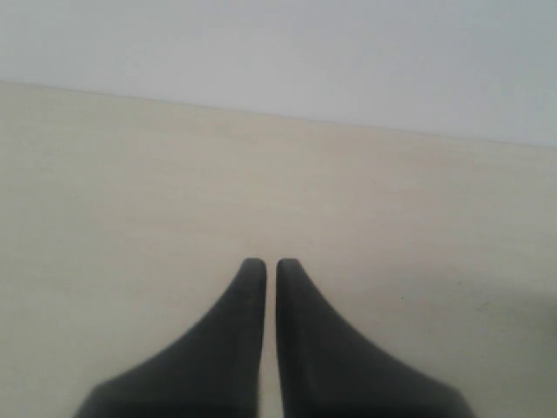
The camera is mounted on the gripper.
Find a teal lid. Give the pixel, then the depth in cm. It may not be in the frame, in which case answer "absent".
absent
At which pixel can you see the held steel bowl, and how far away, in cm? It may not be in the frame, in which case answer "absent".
absent
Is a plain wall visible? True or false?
True
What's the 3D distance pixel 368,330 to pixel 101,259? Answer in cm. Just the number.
24.1
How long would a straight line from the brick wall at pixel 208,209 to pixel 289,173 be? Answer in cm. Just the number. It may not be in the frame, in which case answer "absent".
absent
